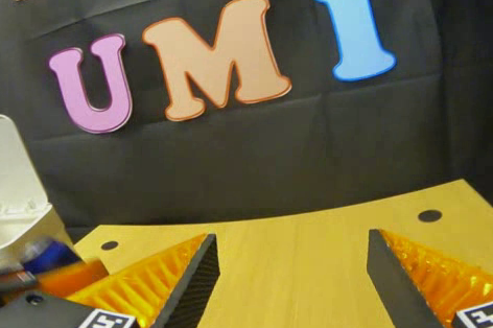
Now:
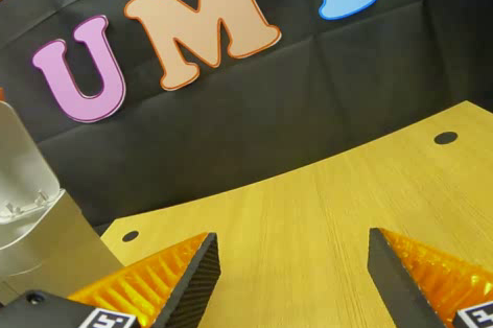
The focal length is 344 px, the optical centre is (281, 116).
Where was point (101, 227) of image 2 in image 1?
[80, 234]
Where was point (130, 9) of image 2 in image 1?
[147, 35]
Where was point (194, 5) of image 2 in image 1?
[210, 43]
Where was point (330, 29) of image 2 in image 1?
[341, 90]
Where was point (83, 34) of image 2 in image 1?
[99, 49]
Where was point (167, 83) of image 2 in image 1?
[172, 113]
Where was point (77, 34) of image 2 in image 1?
[94, 48]
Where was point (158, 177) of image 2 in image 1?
[146, 198]
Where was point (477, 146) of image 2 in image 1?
[457, 231]
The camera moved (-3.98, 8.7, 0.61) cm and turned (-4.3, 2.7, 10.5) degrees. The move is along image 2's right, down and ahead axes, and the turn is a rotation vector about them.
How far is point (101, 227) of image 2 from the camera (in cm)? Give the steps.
In image 1: (80, 234)
Lens distortion: too large to triangulate
Depth by eye ~ 106.2 cm
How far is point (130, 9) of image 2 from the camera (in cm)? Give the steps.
In image 1: (147, 35)
Lens distortion: too large to triangulate
Depth by eye ~ 85.0 cm
